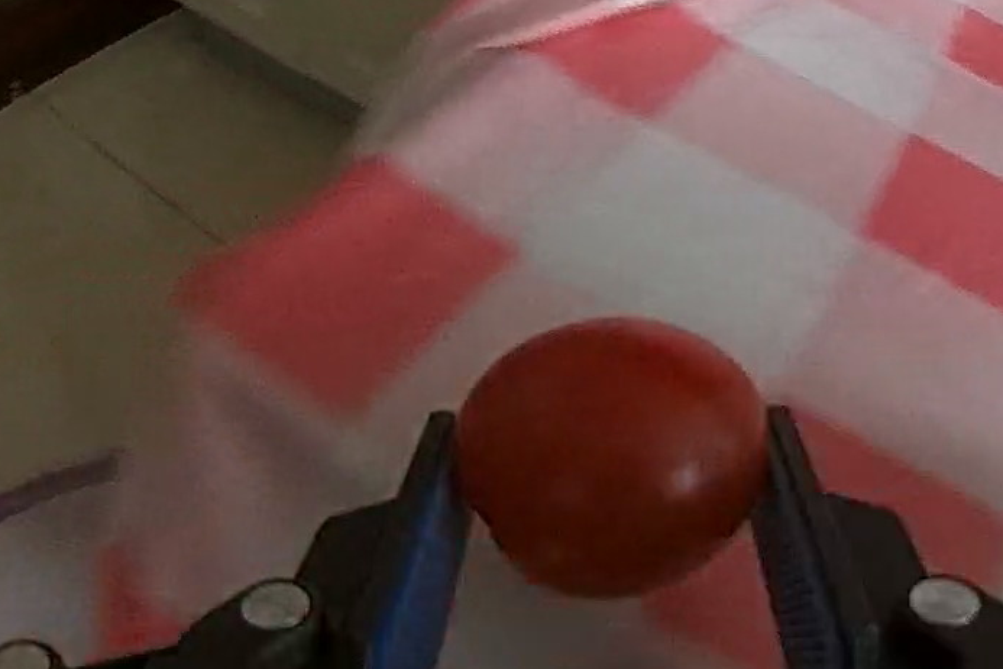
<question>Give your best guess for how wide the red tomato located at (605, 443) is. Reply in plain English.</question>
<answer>From the image, the width of the red tomato located at (605, 443) is estimated at 0.038m.</answer>
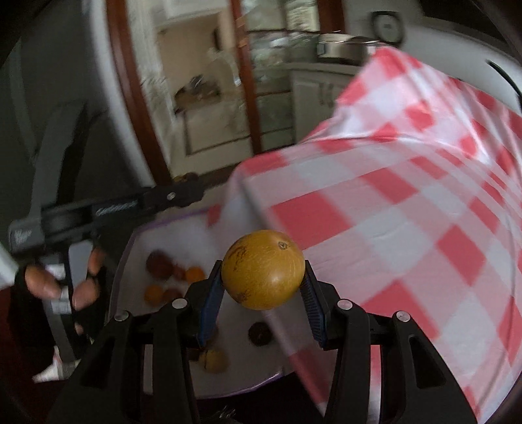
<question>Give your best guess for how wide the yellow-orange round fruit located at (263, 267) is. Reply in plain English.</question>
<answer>From the image, the width of the yellow-orange round fruit located at (263, 267) is estimated at 0.043m.</answer>
